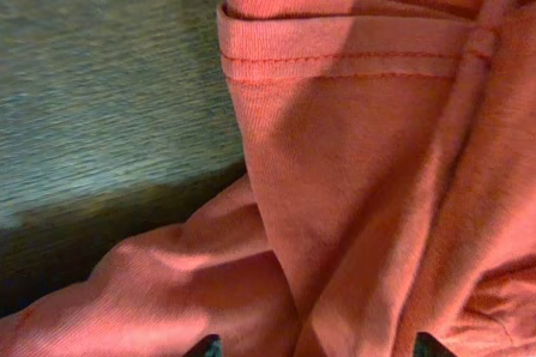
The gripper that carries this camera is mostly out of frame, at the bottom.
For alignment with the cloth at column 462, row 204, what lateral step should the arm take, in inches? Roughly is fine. right by 2
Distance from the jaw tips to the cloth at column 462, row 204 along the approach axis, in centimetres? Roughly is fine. 4
